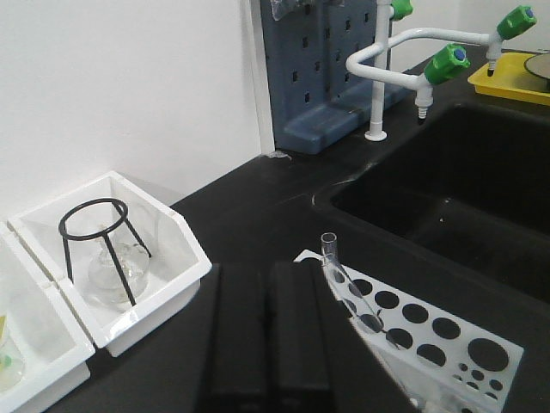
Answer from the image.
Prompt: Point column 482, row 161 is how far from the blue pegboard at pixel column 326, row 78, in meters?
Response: 0.400 meters

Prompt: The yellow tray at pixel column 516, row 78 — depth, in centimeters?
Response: 106.4 centimeters

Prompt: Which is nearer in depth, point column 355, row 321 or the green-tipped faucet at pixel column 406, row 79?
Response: Point column 355, row 321

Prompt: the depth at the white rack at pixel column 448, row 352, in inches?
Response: 14.3 inches

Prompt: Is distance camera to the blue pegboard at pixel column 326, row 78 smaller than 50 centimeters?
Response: No

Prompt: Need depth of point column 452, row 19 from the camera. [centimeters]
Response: 130.4 centimeters

